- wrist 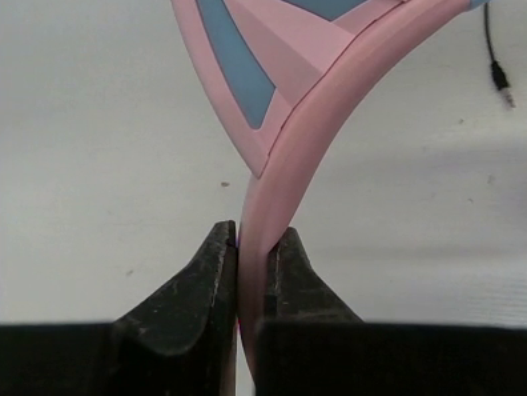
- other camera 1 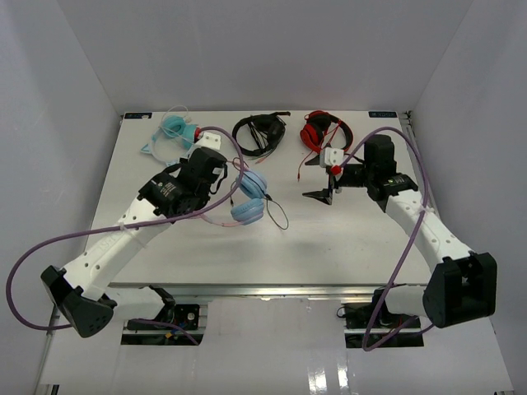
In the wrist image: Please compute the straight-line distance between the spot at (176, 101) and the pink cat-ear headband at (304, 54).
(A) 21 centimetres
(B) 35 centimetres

B

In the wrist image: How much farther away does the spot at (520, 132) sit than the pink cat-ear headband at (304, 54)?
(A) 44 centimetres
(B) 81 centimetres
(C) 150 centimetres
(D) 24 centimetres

D

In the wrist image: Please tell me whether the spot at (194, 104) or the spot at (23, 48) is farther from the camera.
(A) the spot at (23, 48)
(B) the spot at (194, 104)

A

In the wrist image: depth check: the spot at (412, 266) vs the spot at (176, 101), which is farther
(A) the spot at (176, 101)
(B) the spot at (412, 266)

A

